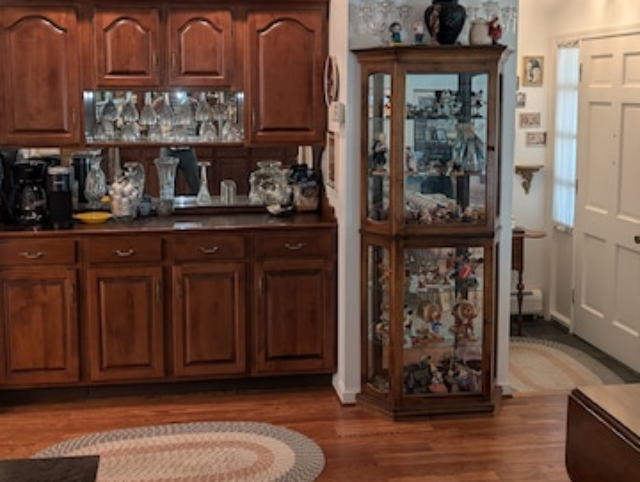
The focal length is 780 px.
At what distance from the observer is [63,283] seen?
4074 mm

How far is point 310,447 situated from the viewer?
12.3 feet

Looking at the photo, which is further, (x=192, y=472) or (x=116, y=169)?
(x=116, y=169)

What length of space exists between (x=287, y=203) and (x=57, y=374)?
1.56 meters

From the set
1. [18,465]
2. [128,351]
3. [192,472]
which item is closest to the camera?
[18,465]

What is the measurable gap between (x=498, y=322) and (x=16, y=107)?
2884mm

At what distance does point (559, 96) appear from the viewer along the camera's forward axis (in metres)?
5.58

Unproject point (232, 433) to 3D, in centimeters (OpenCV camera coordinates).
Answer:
(-43, 93, 387)

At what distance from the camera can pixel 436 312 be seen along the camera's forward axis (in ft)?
13.6

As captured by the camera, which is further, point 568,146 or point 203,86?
point 568,146

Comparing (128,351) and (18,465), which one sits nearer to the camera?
(18,465)

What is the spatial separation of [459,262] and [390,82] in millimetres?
997

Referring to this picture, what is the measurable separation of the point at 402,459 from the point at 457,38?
2049 millimetres

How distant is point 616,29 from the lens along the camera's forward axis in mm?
4885

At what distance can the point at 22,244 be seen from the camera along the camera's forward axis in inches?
158

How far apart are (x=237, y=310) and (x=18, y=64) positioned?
1784mm

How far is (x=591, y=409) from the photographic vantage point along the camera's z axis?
7.87 ft

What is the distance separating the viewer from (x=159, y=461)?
11.7 feet

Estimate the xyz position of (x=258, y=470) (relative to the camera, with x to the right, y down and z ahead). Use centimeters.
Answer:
(-27, 101, 351)

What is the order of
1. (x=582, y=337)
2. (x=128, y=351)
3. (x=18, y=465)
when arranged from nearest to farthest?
(x=18, y=465) < (x=128, y=351) < (x=582, y=337)

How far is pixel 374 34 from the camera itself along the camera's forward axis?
394 cm

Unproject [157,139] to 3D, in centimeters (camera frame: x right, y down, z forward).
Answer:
(-94, -58, 443)

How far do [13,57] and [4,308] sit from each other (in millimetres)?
1341
